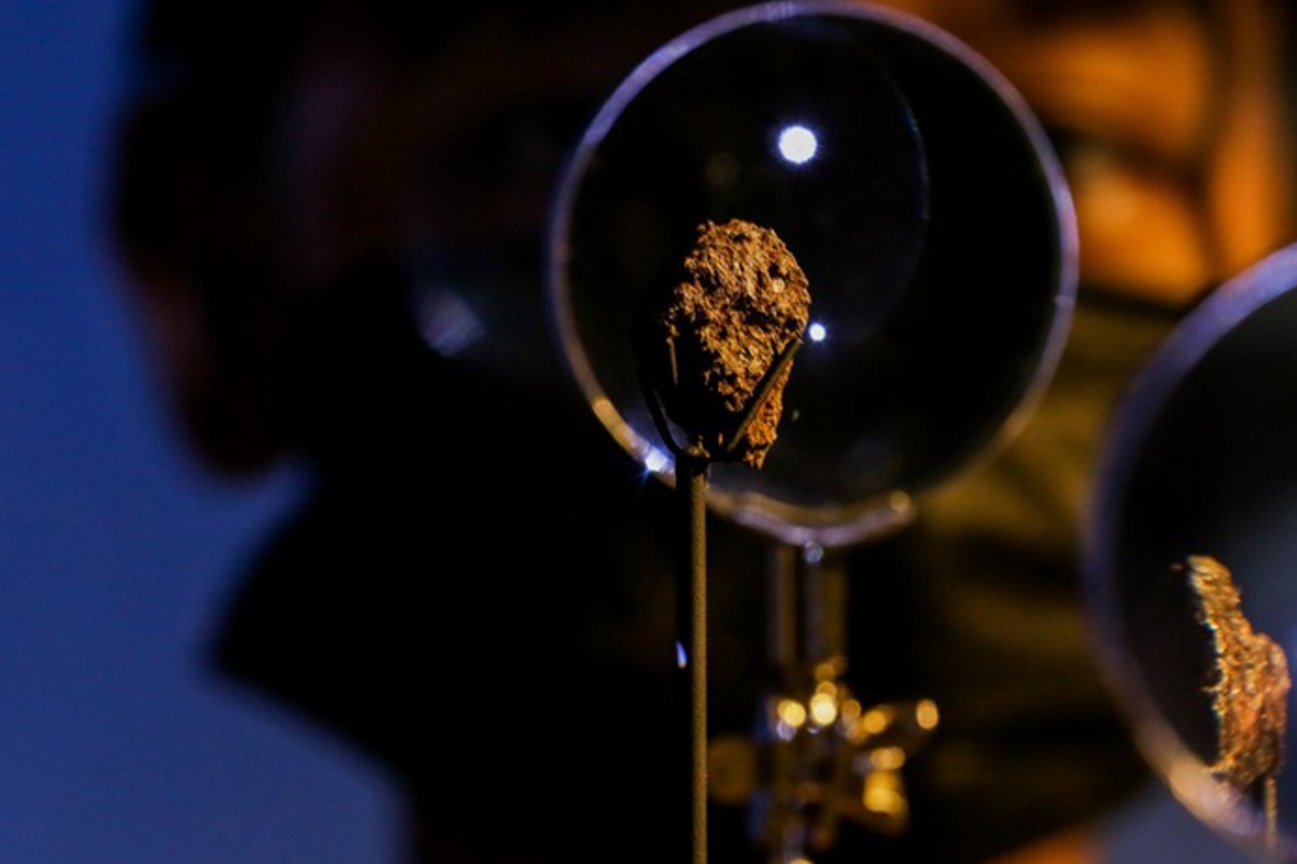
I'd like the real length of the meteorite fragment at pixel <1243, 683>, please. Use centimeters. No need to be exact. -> 4
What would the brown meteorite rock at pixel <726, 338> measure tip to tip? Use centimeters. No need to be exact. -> 3
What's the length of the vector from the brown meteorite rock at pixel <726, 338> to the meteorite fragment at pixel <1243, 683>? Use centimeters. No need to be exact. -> 12
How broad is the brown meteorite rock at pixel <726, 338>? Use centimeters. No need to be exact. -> 2
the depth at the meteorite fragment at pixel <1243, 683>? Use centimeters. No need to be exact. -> 37
